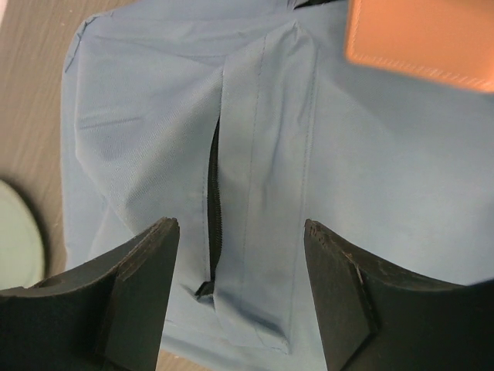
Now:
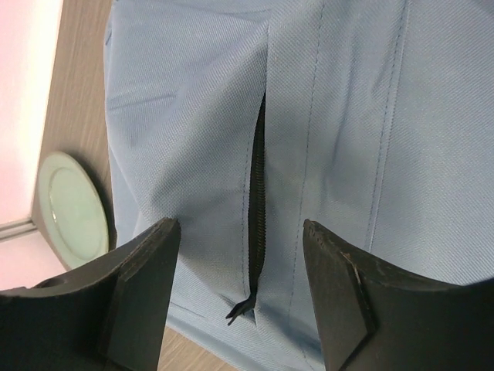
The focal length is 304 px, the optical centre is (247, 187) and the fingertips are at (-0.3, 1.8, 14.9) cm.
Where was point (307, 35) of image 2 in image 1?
[251, 78]
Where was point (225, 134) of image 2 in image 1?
[187, 150]
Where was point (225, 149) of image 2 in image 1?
[187, 162]
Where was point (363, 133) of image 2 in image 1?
[292, 150]
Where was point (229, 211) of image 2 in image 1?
[192, 212]
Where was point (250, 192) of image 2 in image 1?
[208, 196]
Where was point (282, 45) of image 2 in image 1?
[233, 84]
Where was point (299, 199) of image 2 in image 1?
[245, 202]
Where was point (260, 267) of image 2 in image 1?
[217, 258]
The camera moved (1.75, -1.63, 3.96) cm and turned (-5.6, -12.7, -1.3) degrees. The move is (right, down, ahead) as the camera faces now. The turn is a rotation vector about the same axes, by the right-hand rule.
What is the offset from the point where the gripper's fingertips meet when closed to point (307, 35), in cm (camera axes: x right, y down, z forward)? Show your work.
In image 1: (251, 78)
Lens distortion: small
With the camera's turn undone = (251, 78) rotated by (5.6, 12.7, 1.3) degrees = (324, 40)
Disparity in x = 324 − 307 = 17 px
Pixels from centre = 324 − 247 = 77 px
Depth = (focal length × move right − pixels from centre × move ahead) ÷ disparity = (304 × 1.75 − 77 × 3.96) ÷ 17 = (532 − 304.92) ÷ 17 = 227.08 ÷ 17 = 13.4 cm
Right of the camera = (x − centre x) × depth ÷ focal length = (307 − 247) × 13.4 ÷ 304 = 2.6 cm
Down from the camera = (y − centre y) × depth ÷ focal length = (35 − 187) × 13.4 ÷ 304 = -6.7 cm
From the fingertips = (right, down, depth) − fingertips = (2.6, -6.7, 13.4) − (-0.3, 1.8, 14.9) = (2.9, -8.5, -1.5) cm
Is that point where the fingertips would close? no
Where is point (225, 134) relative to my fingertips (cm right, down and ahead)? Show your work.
In image 1: (187, 150)
Lens distortion: small
With the camera's turn undone = (187, 150) rotated by (5.6, 12.7, 1.3) degrees = (256, 120)
Disparity in x = 256 − 225 = 31 px
Pixels from centre = 256 − 247 = 9 px
Depth = (focal length × move right − pixels from centre × move ahead) ÷ disparity = (304 × 1.75 − 9 × 3.96) ÷ 31 = (532 − 35.64) ÷ 31 = 496.36 ÷ 31 = 16.0 cm
Right of the camera = (x − centre x) × depth ÷ focal length = (225 − 247) × 16.0 ÷ 304 = -1.2 cm
Down from the camera = (y − centre y) × depth ÷ focal length = (134 − 187) × 16.0 ÷ 304 = -2.8 cm
From the fingertips = (right, down, depth) − fingertips = (-1.2, -2.8, 16.0) − (-0.3, 1.8, 14.9) = (-0.9, -4.6, 1.1) cm
Is that point where the fingertips would close? no
